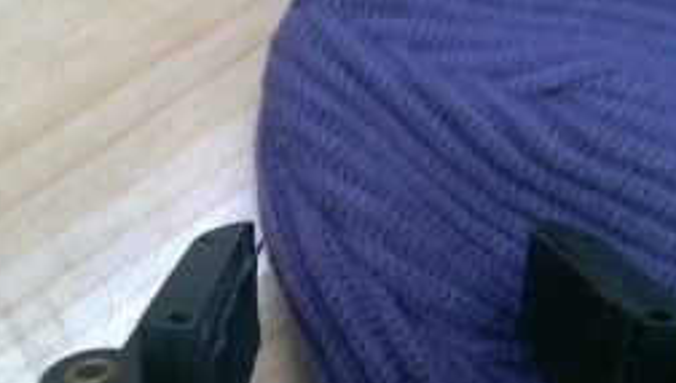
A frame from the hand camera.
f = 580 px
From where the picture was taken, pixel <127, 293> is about 12.6 centimetres away.
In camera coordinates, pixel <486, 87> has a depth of 11.8 centimetres.
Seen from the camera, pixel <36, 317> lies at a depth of 12.4 centimetres.
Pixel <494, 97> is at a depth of 11.7 centimetres.
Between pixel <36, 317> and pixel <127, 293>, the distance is 2.0 centimetres.
